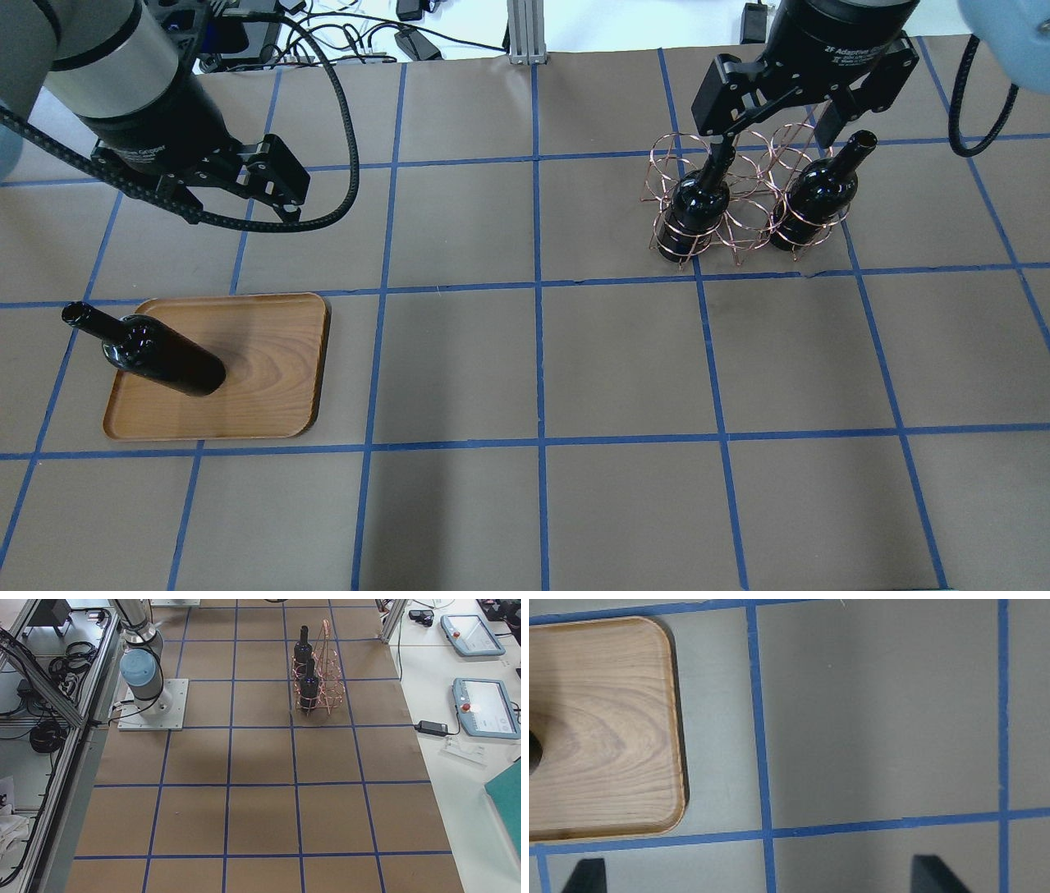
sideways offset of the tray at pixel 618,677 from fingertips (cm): 11.2 to the left
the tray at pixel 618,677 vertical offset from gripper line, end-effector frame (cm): 3.3 up
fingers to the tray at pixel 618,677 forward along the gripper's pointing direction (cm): 34.7
